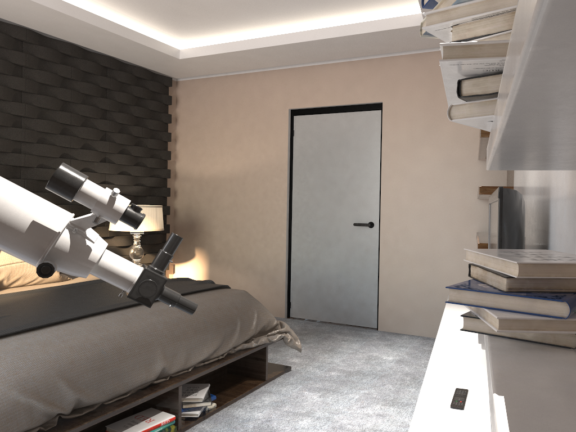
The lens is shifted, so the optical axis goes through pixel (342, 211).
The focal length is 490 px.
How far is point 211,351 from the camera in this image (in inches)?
105

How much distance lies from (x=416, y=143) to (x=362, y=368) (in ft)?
6.56

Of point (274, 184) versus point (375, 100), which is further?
point (274, 184)

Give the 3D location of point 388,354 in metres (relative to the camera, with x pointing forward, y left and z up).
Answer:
(3.82, -0.36, -1.10)

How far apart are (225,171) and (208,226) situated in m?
0.63

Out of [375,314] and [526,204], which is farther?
[375,314]

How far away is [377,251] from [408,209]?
50cm

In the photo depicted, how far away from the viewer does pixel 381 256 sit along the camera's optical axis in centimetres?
452

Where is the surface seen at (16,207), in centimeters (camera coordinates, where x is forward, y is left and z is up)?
(73, 48, 1)

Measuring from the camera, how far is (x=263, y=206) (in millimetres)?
5069

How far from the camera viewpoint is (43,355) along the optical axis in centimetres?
191

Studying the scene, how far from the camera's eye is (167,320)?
8.19 ft

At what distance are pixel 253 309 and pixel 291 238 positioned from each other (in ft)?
6.22

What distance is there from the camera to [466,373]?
224 centimetres

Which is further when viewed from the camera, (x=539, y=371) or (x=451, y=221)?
(x=451, y=221)

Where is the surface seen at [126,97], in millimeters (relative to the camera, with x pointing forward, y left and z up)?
(4823, 2100, 1106)

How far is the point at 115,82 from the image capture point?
4.70m

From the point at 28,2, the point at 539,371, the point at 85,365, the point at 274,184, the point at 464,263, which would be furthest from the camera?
the point at 274,184

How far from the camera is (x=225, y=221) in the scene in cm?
527

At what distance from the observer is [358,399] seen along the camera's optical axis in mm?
2902

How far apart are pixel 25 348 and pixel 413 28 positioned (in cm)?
321

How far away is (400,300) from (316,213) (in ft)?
3.87

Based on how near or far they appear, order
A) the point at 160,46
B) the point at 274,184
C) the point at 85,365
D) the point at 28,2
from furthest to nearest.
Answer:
the point at 274,184
the point at 160,46
the point at 28,2
the point at 85,365
